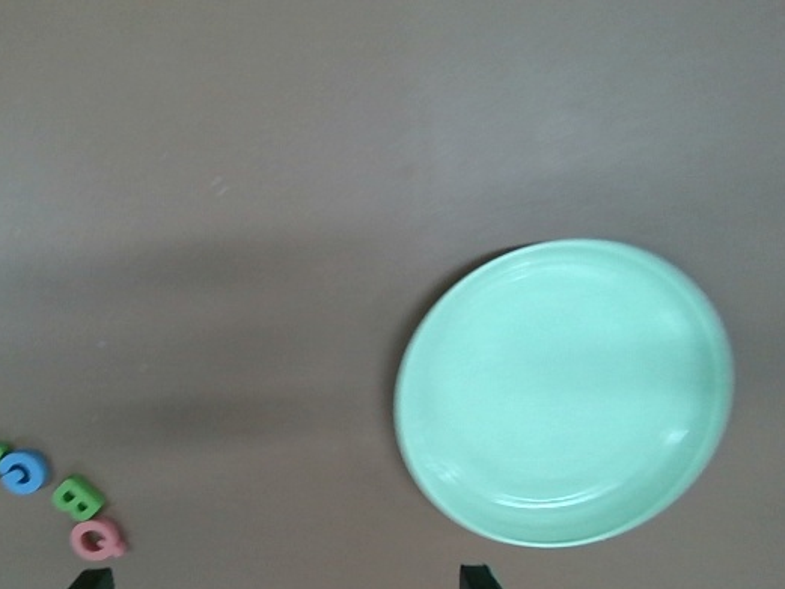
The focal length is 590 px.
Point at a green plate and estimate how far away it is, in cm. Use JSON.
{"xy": [565, 384], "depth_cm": 37.5}
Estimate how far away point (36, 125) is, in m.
0.353
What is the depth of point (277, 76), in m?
0.339
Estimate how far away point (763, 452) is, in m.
0.382
